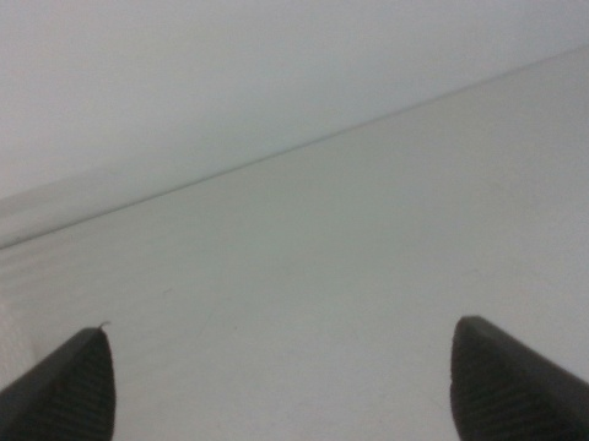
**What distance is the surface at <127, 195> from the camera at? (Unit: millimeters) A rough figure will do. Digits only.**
555

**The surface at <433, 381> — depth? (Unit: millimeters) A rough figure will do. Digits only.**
442

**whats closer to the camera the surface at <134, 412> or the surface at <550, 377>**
surface at <550, 377>

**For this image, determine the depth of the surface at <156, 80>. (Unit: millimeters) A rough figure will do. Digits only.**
470

